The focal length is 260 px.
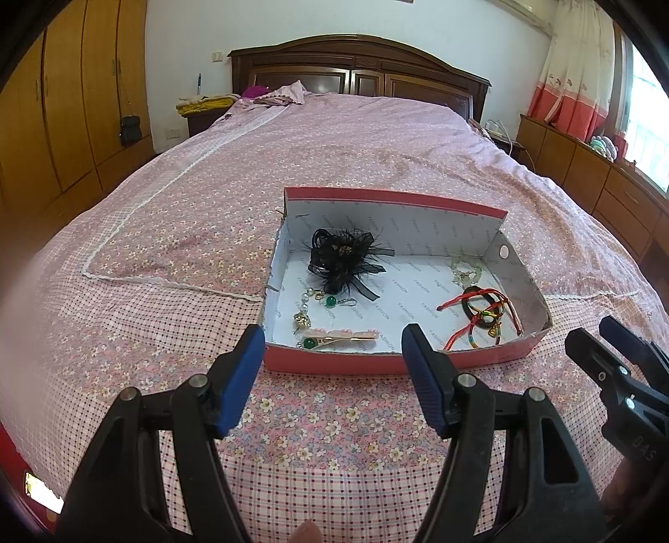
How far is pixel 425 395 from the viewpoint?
0.250 ft

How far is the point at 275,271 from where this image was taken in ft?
0.771

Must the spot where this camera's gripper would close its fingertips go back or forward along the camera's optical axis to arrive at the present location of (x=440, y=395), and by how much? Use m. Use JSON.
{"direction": "back", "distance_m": 0.064}

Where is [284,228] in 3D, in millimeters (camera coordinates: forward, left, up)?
(278, 51, 41)

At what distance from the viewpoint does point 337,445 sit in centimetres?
15.7

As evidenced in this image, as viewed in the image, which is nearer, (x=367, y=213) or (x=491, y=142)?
(x=367, y=213)

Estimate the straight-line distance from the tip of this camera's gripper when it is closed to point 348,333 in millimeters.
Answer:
86

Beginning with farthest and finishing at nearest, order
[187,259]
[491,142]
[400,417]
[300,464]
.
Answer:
[491,142] > [187,259] > [400,417] > [300,464]

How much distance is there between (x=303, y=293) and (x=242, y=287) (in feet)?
0.217

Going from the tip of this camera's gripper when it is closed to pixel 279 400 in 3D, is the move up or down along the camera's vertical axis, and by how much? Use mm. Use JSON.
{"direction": "down", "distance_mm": 71}

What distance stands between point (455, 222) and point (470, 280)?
0.074 metres

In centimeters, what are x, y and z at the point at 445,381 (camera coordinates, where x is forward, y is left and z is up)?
(7.1, -3.7, -3.8)

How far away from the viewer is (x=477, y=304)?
10.15 inches

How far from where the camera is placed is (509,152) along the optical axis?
4.898 ft

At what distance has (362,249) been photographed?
27.0cm

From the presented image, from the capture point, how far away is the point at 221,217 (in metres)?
0.359

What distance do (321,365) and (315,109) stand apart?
1.351 meters

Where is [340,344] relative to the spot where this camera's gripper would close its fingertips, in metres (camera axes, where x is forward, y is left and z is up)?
(0.091, -0.009, -0.035)

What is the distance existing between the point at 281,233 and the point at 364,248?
90 millimetres

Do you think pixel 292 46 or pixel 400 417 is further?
pixel 292 46

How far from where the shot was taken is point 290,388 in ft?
0.624

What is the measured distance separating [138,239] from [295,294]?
26.3 centimetres

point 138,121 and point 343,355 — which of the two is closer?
point 343,355

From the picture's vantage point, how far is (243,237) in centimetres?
32.5

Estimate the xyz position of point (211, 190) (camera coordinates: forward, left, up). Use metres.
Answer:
(0.430, 0.222, 0.142)

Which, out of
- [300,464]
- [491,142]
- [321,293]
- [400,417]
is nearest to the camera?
[300,464]

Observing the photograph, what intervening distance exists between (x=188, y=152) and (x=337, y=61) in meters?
1.504
